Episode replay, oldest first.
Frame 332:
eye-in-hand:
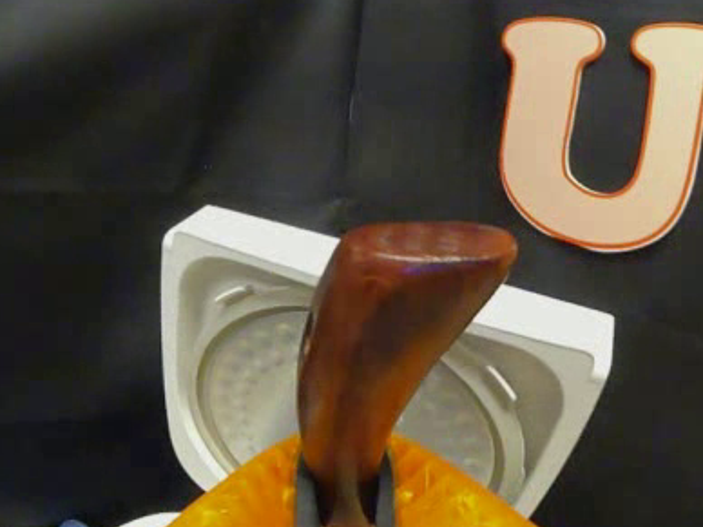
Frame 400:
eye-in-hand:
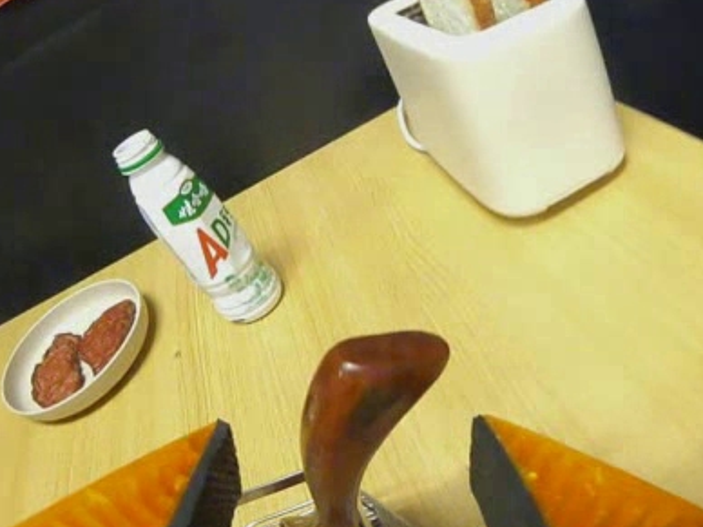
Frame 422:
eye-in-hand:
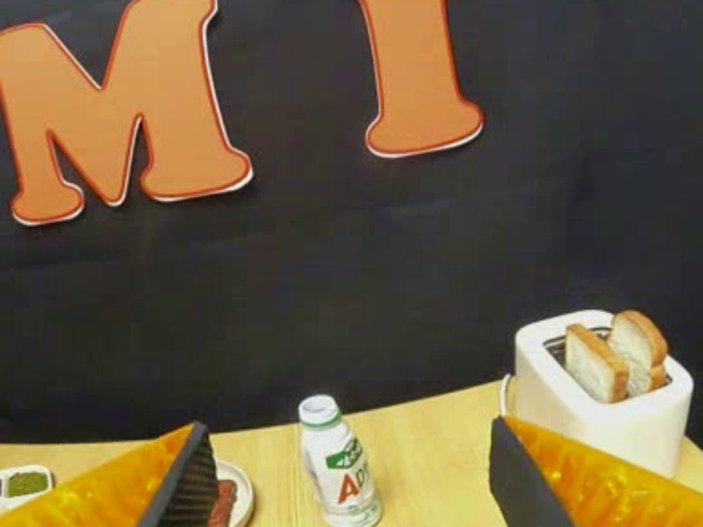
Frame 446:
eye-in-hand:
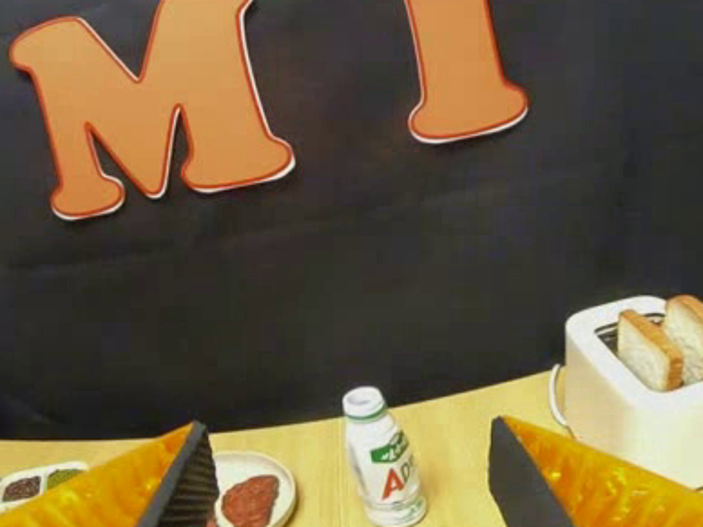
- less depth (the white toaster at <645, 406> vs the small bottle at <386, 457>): white toaster
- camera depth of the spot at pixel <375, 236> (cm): 78.5
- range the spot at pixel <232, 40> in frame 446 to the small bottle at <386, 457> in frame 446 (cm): 58.2
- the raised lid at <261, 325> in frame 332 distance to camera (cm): 28.4
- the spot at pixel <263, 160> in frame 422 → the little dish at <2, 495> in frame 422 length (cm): 66.1
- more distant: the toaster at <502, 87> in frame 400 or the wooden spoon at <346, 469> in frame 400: toaster
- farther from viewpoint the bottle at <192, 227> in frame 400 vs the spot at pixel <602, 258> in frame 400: bottle at <192, 227> in frame 400
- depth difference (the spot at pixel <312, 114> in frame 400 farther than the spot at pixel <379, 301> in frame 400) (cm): 30.5
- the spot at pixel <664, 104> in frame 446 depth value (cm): 71.5
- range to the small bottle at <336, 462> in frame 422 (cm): 52.2
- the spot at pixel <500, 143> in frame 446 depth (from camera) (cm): 74.1
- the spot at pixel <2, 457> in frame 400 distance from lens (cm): 48.4
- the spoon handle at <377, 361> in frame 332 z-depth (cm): 9.4
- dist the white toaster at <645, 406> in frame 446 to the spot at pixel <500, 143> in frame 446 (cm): 45.5
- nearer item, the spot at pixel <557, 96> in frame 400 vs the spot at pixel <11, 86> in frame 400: spot at pixel <557, 96> in frame 400
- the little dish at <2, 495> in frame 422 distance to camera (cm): 64.8
